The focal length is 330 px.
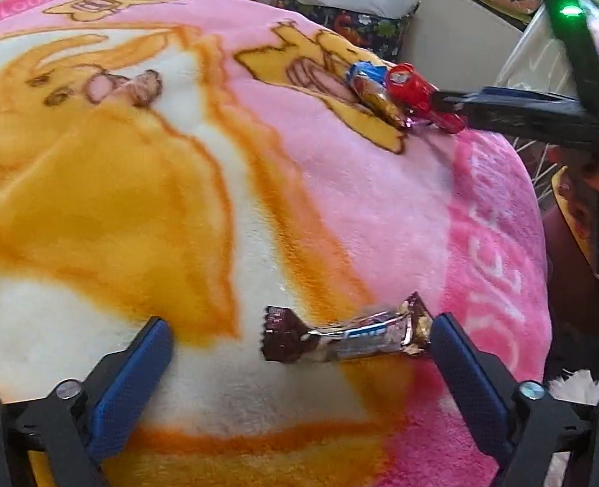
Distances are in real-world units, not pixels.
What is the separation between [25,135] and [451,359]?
0.791ft

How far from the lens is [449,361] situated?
0.323 ft

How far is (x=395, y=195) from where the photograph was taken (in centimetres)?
20.4

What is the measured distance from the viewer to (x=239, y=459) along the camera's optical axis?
0.09 meters

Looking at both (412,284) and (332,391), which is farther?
(412,284)

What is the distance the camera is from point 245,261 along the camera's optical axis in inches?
5.44

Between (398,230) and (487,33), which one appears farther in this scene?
(487,33)

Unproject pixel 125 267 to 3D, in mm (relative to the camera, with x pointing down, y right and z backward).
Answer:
(10, -67, -117)

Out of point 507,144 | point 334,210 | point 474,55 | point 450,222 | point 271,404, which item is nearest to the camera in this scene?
point 271,404

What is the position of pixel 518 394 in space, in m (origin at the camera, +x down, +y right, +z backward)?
(0.039, 0.055, -0.065)

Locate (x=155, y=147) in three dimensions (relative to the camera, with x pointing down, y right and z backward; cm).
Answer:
(-4.7, -7.2, -15.1)

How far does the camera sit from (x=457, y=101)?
0.20m

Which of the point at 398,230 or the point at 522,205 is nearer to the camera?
the point at 398,230

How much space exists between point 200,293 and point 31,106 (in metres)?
0.19

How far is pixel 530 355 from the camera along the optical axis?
16.0cm

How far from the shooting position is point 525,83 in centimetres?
101.2

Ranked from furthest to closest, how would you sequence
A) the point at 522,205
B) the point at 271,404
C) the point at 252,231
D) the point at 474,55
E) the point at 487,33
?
the point at 474,55, the point at 487,33, the point at 522,205, the point at 252,231, the point at 271,404

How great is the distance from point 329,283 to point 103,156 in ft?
0.40

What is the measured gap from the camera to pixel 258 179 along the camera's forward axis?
0.17 metres

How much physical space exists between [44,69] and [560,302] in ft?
1.79

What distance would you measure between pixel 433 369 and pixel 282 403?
0.07 m

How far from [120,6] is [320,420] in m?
0.50

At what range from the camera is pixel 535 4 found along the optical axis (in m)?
0.85
